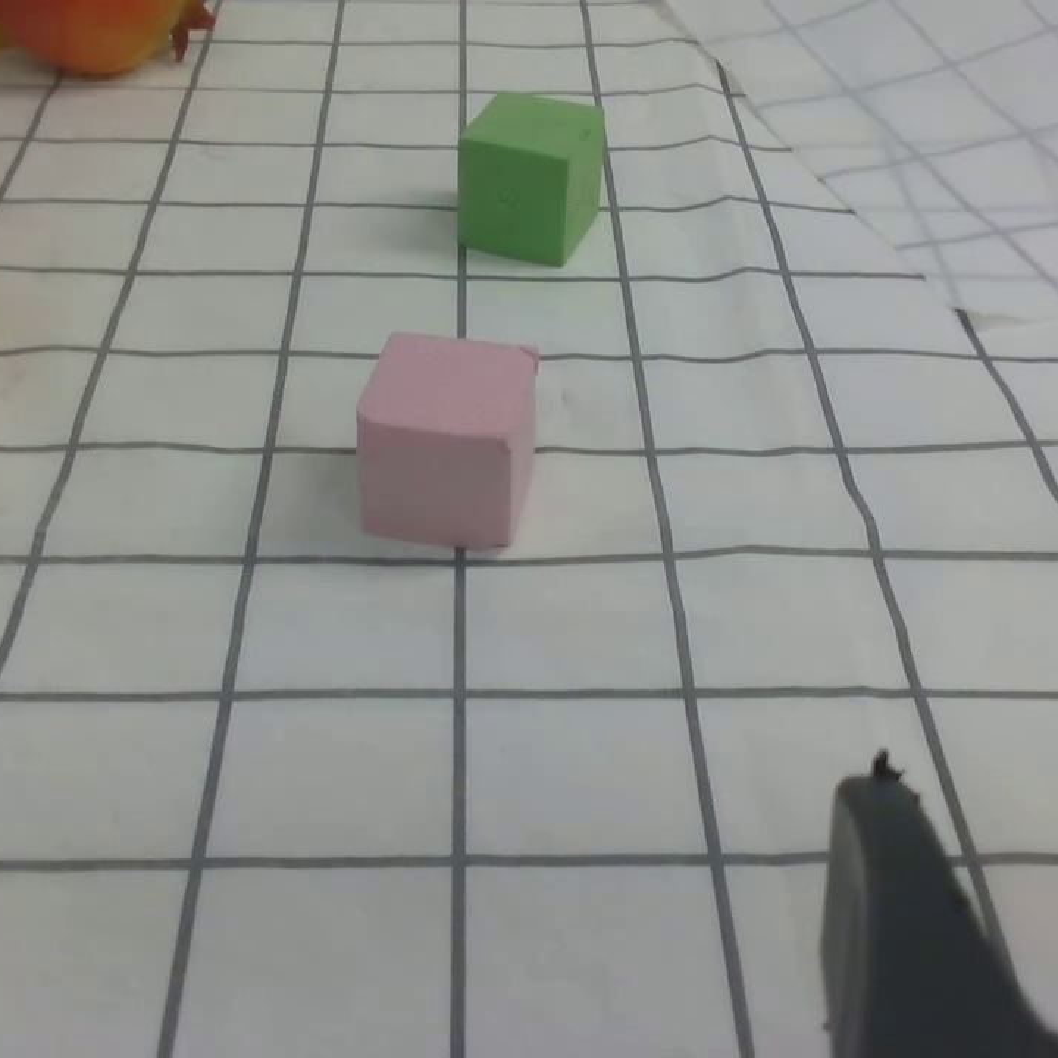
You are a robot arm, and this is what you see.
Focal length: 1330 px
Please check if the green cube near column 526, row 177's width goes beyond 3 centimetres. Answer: yes
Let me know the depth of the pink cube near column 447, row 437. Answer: ~28.2 centimetres
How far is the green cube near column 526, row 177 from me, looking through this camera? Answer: ~37.3 centimetres
